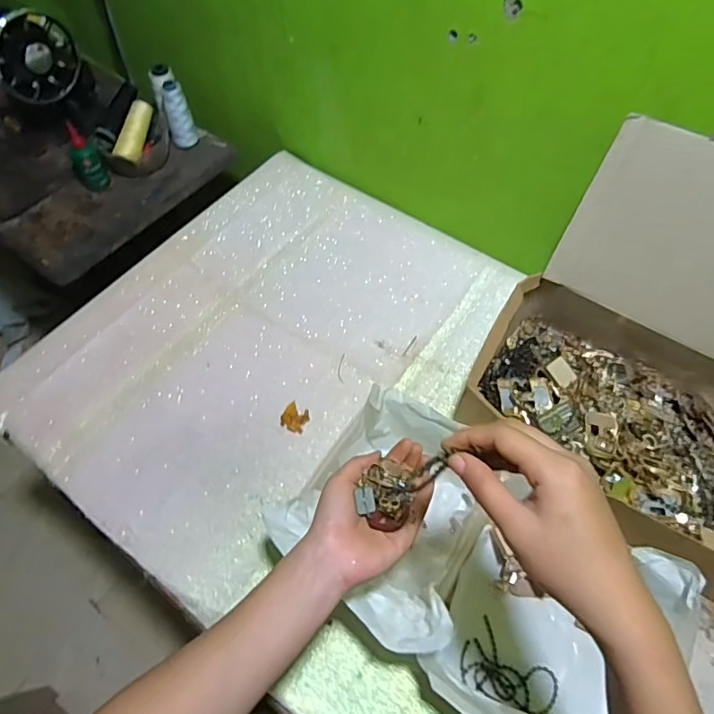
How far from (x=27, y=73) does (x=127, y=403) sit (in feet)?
1.769

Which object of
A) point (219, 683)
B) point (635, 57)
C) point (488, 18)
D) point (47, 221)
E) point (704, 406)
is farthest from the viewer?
point (47, 221)

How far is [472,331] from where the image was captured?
27.61 inches

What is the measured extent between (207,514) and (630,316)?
525mm

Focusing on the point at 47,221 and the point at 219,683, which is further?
the point at 47,221

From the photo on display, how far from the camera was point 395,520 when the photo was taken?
43.5cm

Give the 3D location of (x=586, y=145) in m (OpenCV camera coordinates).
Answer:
(0.247, -0.229, 0.550)

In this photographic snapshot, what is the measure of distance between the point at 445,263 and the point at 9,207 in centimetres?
71.0

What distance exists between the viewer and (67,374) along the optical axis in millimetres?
668

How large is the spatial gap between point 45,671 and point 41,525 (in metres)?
0.310

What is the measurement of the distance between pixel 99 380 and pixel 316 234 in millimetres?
372

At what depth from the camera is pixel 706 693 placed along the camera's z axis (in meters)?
0.504

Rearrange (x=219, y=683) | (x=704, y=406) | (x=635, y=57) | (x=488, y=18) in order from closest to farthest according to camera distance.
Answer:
(x=219, y=683)
(x=635, y=57)
(x=488, y=18)
(x=704, y=406)

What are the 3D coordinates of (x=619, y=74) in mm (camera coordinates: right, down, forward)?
(253, -274, 490)

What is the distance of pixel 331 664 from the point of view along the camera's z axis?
1.697ft

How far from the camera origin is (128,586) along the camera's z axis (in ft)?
3.969

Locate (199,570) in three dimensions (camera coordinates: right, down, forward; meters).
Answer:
(-0.168, 0.223, 0.557)

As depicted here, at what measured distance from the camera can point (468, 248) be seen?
76.9 cm

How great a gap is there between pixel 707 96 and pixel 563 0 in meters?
0.159

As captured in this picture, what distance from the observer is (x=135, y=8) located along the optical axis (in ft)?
2.753

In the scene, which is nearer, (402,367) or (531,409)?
(531,409)

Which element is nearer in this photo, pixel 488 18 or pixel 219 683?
pixel 219 683

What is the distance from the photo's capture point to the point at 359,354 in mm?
687
